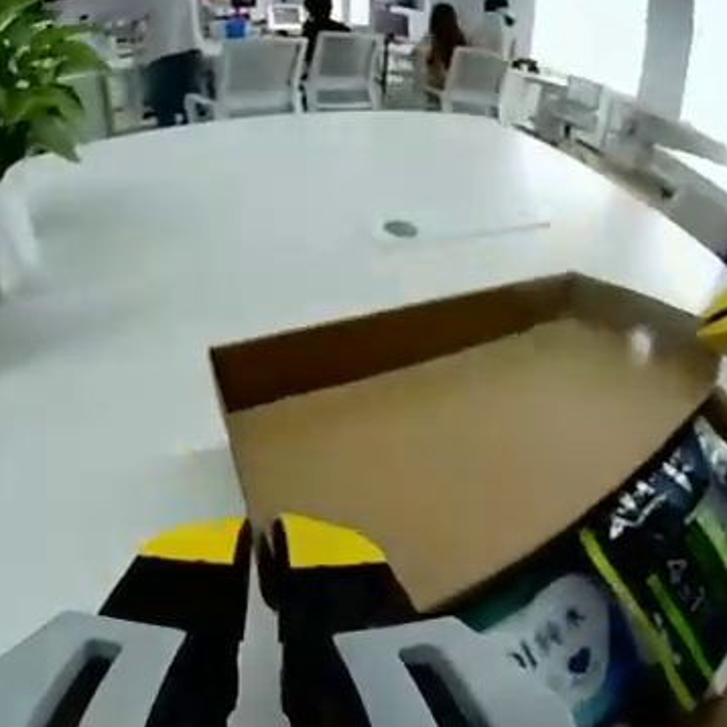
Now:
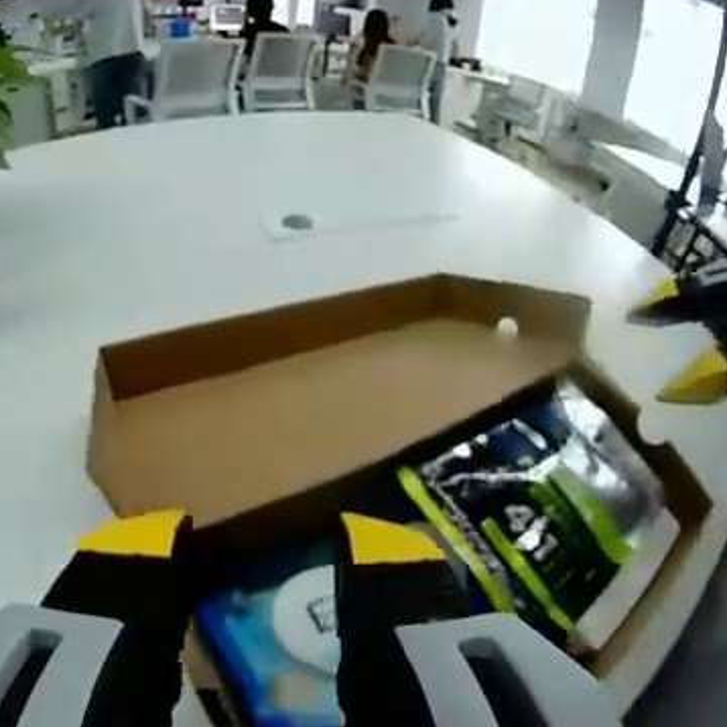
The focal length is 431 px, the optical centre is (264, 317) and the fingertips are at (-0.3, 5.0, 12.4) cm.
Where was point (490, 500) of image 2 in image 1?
[654, 553]
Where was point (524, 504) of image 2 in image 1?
[681, 557]
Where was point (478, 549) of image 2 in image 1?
[644, 605]
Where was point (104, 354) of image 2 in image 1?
[215, 357]
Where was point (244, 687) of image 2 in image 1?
out of view
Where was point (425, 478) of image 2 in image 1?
[603, 532]
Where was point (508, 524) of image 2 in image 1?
[669, 578]
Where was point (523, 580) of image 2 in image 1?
[680, 635]
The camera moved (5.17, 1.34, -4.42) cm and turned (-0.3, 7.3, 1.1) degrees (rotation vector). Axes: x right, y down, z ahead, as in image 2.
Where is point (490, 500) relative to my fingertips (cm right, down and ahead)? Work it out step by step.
Same point in image 1: (654, 553)
Lens distortion: too large to triangulate
Estimated depth ≈ 17.4 cm
Right of the camera ≈ 10.9 cm
Down from the camera ≈ 8.8 cm
From the fingertips = (right, down, depth) - fingertips = (10.9, 8.8, 17.4) - (-0.3, 5.0, 12.4) = (11.2, 3.8, 5.0) cm
Would closing now pinch that exact spot? no
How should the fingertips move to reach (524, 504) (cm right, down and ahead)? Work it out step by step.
Same point in image 1: (681, 557)
Lens distortion: too large to triangulate
Estimated depth ≈ 17.0 cm
Right of the camera ≈ 12.9 cm
Down from the camera ≈ 9.2 cm
From the fingertips = (right, down, depth) - fingertips = (12.9, 9.2, 17.0) - (-0.3, 5.0, 12.4) = (13.2, 4.2, 4.6) cm
Would closing now pinch that exact spot? no
